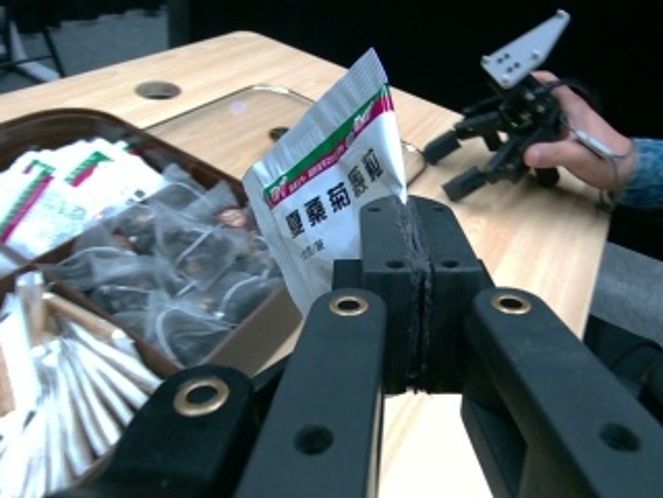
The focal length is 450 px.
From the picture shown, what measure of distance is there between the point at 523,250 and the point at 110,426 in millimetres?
352

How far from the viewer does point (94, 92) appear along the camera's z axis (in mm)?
525

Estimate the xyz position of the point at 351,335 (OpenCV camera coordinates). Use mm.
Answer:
(3, 13, 70)

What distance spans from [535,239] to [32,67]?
217.1 cm

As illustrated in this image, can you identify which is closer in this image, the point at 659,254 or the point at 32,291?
the point at 32,291

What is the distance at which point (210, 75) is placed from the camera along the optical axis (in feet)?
1.949

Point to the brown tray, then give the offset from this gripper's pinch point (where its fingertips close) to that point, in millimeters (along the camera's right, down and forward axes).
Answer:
[46, 117], offset (-232, -97, 258)

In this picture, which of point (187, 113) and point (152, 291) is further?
point (187, 113)

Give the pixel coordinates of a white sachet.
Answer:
[332, 177]

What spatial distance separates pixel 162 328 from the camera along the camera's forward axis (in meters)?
0.242

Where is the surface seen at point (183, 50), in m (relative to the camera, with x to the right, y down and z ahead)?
(-0.204, -0.275, 0.642)

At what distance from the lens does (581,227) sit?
0.448m

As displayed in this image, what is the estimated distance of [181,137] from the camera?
1.549 ft

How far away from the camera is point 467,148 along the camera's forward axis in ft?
1.763

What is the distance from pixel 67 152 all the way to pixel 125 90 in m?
0.214

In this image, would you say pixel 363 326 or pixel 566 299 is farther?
pixel 566 299

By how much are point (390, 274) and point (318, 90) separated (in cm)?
56.8

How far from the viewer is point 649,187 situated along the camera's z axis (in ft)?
1.321

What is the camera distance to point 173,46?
158.4 cm
